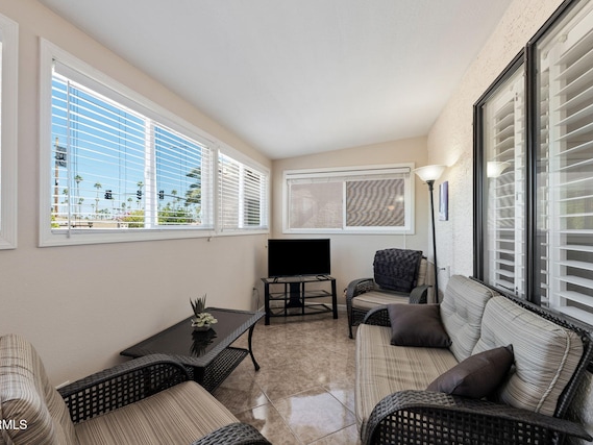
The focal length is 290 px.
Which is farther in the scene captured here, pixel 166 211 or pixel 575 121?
pixel 166 211

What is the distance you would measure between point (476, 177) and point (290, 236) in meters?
2.88

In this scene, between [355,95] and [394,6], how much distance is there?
1.10 m

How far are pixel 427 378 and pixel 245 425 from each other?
1101 millimetres

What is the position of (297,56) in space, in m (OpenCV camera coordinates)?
(0.00, -1.17, 2.06)

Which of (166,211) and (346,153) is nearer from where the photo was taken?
(166,211)

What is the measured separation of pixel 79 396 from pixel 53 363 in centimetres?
39

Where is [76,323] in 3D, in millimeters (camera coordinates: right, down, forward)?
(-1256, 576, 1615)

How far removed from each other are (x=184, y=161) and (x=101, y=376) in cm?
188

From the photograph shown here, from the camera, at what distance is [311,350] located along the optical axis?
305 centimetres

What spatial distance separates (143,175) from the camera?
2.22 meters

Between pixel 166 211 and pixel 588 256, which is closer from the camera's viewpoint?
pixel 588 256

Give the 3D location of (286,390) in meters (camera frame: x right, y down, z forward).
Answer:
(-0.09, 1.33, 2.31)

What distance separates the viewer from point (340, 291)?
4553mm

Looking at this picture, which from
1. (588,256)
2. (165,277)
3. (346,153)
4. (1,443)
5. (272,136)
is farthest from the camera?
(346,153)

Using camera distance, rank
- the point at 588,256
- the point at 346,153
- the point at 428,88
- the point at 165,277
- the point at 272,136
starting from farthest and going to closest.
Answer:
the point at 346,153 > the point at 272,136 > the point at 428,88 > the point at 165,277 > the point at 588,256

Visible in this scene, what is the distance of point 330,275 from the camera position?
4.54 m

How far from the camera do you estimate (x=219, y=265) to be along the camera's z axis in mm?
3170

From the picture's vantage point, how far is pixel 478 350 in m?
1.66

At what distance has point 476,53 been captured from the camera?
2.36 m

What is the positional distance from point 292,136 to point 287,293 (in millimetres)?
2294

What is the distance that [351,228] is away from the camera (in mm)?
4576

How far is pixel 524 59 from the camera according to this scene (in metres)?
1.71
